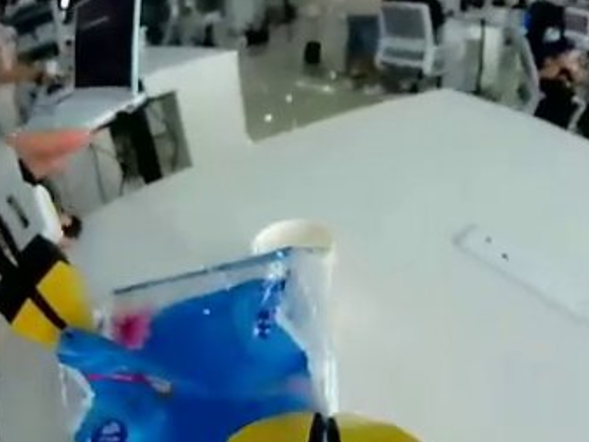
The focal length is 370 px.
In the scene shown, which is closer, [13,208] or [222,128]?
[13,208]

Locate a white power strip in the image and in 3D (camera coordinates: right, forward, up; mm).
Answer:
[558,297], at (291, 329, -80)

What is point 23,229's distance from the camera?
0.165 metres

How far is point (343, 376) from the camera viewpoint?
29.6cm

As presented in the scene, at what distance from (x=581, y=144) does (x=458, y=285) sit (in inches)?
24.91

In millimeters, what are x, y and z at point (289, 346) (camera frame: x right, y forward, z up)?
(-2, 128, -45)

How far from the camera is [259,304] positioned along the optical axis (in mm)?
147

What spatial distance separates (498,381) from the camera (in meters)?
0.265

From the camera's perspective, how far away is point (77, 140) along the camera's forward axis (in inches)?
8.27

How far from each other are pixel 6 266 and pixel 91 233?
40.7 cm

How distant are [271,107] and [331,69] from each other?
3.867 ft

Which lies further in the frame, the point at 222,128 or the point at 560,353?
the point at 222,128

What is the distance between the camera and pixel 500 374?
0.271 m

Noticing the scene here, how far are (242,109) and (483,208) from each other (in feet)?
6.031

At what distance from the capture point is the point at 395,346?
0.315 m

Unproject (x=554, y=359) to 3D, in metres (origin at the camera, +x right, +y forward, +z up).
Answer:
(0.245, 0.270, -0.127)

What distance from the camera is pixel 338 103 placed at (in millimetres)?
3320

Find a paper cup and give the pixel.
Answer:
(296, 241)

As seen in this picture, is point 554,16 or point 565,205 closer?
point 565,205
